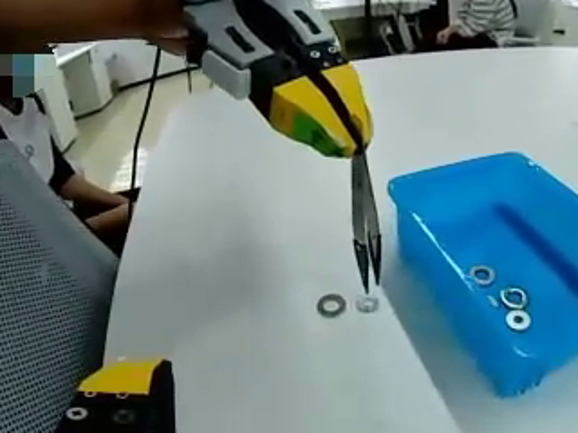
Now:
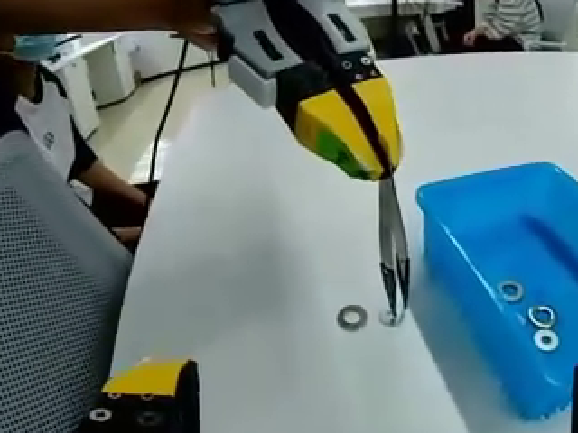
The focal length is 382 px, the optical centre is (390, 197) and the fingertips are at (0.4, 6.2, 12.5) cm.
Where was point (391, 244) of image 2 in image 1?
[363, 222]
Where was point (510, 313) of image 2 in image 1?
[482, 295]
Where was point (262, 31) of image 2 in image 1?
[233, 27]
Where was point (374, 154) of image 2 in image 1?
[347, 131]
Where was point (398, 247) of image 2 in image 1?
[370, 225]
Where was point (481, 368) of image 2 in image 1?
[456, 350]
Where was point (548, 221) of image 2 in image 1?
[518, 208]
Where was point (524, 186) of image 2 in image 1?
[494, 176]
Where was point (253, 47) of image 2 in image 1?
[226, 42]
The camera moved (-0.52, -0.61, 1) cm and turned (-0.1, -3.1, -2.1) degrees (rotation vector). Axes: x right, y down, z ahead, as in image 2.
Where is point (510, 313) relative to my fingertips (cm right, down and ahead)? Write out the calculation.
In image 1: (482, 295)
Lens distortion: too large to triangulate
Estimated depth ≈ 17.1 cm
Right of the camera ≈ 5.7 cm
Down from the camera ≈ 5.6 cm
Offset = (right, down, depth) - fingertips = (5.7, 5.6, 17.1) - (0.4, 6.2, 12.5) = (5.3, -0.6, 4.6) cm
Between the fingers? no
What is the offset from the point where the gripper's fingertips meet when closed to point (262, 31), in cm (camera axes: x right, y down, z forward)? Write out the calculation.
In image 1: (233, 27)
Lens distortion: too large to triangulate
Estimated depth ≈ 18.0 cm
Right of the camera ≈ -6.7 cm
Down from the camera ≈ -8.7 cm
Offset = (right, down, depth) - fingertips = (-6.7, -8.7, 18.0) - (0.4, 6.2, 12.5) = (-7.1, -14.9, 5.5) cm
Between the fingers? no
